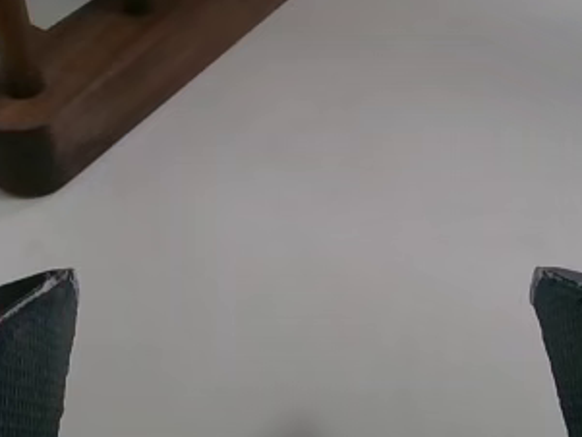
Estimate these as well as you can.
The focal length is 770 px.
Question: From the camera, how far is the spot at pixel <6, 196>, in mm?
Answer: 173mm

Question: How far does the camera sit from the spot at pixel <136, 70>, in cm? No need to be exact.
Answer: 18cm

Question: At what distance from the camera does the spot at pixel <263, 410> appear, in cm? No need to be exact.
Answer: 14cm

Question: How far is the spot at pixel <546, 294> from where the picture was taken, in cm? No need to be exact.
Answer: 10cm

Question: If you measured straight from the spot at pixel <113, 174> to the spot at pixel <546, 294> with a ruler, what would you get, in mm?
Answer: 111mm

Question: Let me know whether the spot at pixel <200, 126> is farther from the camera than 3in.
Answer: yep

